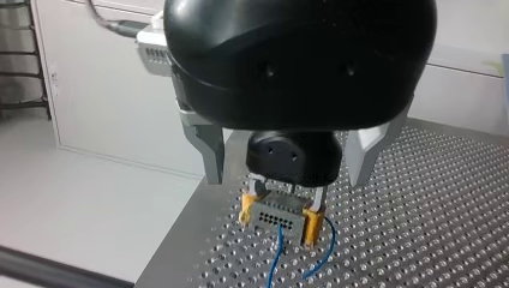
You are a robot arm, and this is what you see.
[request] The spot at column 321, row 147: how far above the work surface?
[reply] 18.7 cm.
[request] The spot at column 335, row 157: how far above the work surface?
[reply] 17.7 cm.
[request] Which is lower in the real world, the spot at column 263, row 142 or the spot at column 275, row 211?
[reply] The spot at column 275, row 211.
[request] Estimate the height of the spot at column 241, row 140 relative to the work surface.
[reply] 0.0 cm.
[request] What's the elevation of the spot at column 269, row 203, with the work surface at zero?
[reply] 11.4 cm.
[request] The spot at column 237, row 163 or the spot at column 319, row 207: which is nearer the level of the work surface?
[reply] The spot at column 237, row 163.
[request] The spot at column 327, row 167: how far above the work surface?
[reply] 17.1 cm.
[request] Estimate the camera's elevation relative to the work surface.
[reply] 31.4 cm.
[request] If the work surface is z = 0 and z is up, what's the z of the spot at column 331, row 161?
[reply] 17.5 cm.
